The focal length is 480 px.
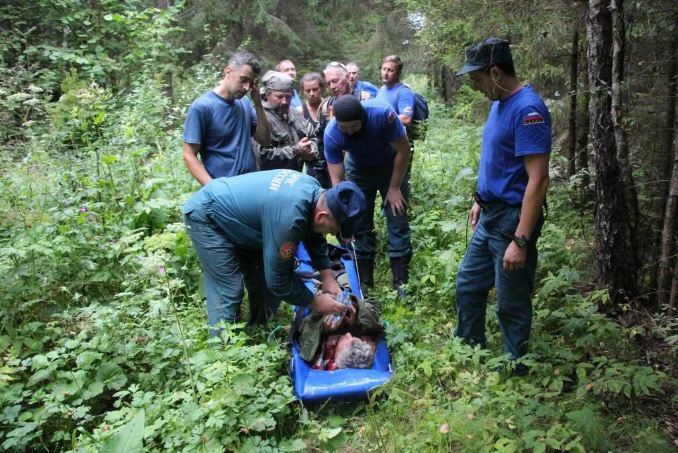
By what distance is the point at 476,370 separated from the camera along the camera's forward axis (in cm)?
315

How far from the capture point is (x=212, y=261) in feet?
11.8

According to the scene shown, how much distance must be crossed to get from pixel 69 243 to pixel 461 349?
11.5 ft

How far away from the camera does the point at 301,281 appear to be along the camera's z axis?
3.44 metres

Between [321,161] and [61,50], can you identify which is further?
[61,50]

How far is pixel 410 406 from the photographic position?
3.20 metres

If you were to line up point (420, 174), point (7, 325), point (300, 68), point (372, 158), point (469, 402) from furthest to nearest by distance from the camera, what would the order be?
point (300, 68) > point (420, 174) > point (372, 158) > point (7, 325) > point (469, 402)

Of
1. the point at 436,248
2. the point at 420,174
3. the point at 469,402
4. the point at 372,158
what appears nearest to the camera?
the point at 469,402

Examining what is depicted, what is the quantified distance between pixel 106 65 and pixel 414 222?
764 centimetres

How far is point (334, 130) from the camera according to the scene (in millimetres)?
4543

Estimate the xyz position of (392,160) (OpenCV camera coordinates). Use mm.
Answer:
(531, -660, 4742)

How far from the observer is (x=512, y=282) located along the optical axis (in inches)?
127

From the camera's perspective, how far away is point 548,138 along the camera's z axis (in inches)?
114

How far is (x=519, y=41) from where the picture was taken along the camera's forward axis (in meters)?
7.23

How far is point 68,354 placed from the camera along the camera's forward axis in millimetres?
3283

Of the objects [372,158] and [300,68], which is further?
[300,68]

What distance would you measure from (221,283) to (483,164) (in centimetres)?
211

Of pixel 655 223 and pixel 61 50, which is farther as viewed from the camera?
pixel 61 50

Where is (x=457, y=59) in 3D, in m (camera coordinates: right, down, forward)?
(1.93, -2.72, 7.77)

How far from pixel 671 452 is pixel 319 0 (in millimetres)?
15764

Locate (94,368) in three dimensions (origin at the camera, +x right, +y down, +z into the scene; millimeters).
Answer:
(-1719, 996, 3342)

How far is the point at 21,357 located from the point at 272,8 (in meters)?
13.0

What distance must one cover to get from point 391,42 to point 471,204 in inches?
514
